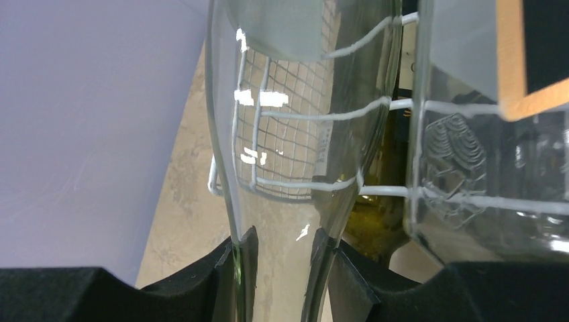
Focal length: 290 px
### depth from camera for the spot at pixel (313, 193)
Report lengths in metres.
about 0.13 metres

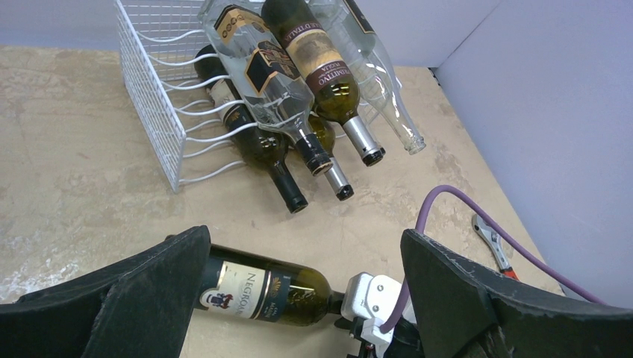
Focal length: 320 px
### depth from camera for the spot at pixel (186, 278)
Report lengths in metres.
about 0.12 metres

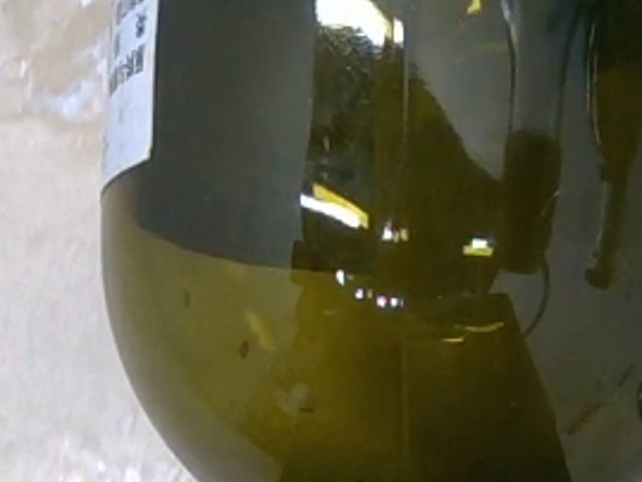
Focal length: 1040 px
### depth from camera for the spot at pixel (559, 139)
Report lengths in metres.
about 0.09 metres

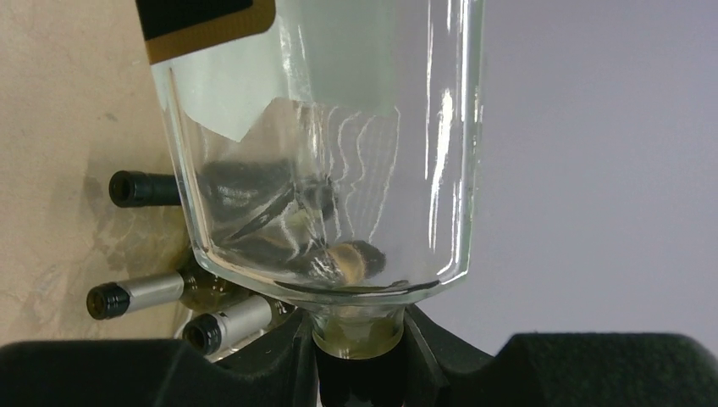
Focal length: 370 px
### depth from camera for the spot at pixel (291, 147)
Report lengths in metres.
about 0.09 metres

